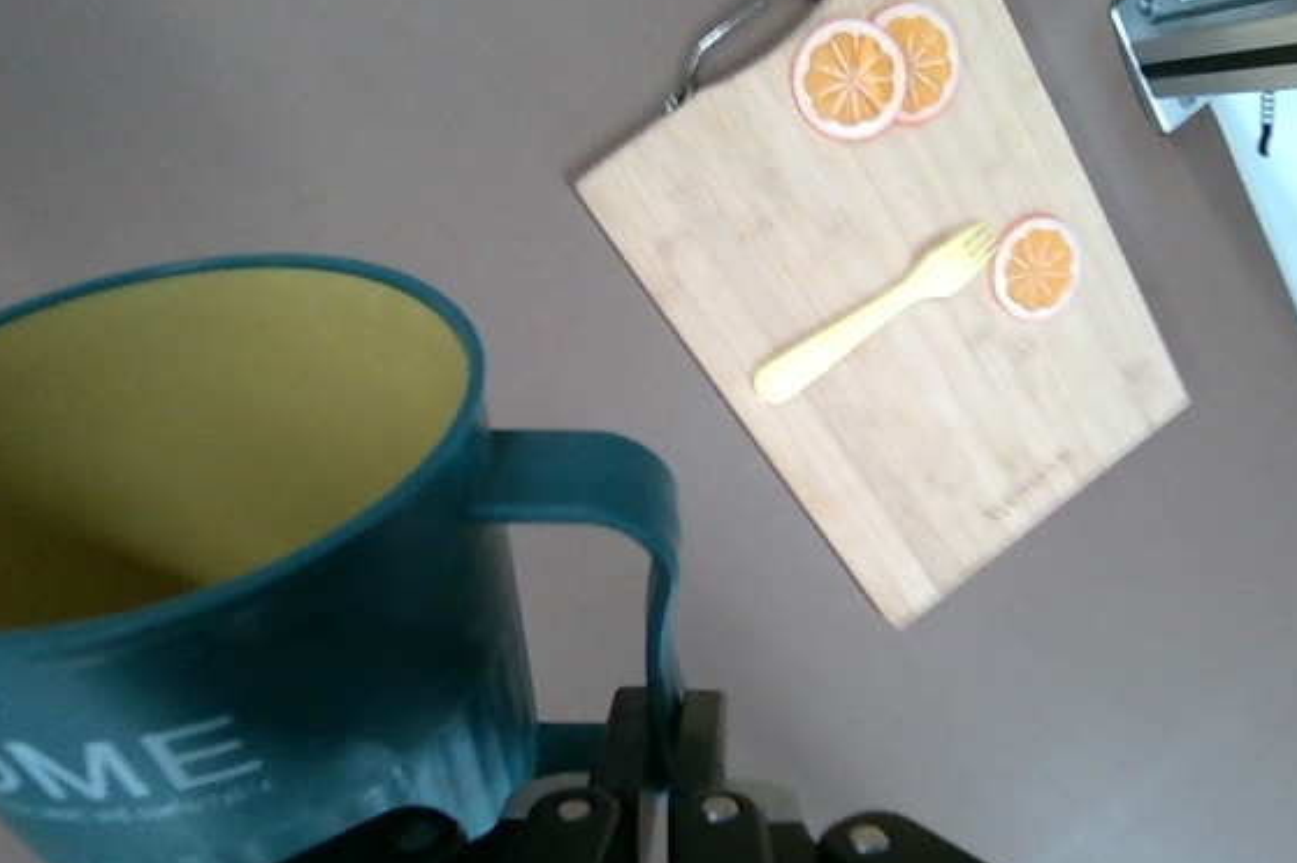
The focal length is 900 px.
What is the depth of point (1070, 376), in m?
0.542
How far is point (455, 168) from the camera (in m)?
0.437
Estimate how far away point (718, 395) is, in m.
0.507
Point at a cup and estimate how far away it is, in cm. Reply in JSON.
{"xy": [249, 646], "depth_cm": 10.5}
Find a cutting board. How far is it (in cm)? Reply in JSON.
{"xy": [966, 421], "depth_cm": 53.3}
